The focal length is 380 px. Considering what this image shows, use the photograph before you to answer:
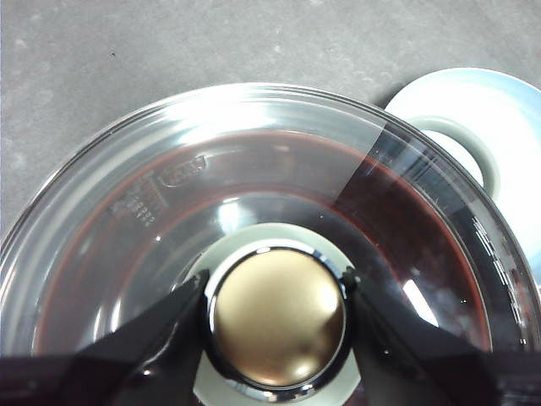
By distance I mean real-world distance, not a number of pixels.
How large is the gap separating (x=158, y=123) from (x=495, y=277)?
7.18 inches

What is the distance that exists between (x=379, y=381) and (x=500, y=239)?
117 mm

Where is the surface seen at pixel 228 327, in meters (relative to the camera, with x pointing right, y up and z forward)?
(-0.014, -0.035, 0.108)

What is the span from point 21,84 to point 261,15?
24.2cm

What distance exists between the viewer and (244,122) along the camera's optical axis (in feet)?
0.677

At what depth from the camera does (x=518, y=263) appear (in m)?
0.180

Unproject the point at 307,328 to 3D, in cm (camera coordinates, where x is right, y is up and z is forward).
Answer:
(0.9, -3.5, 10.8)

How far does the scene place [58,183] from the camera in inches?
7.18

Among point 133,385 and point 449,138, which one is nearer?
point 133,385

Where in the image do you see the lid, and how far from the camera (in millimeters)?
[254, 194], 221 millimeters

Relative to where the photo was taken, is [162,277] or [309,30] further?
[309,30]

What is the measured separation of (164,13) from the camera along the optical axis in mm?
395

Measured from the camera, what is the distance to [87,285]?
0.192 metres

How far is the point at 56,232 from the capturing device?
0.181 meters

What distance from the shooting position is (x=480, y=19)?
0.418 m

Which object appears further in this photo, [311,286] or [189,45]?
[189,45]

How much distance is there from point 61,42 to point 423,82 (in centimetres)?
35.3

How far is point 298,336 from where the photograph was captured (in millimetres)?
108
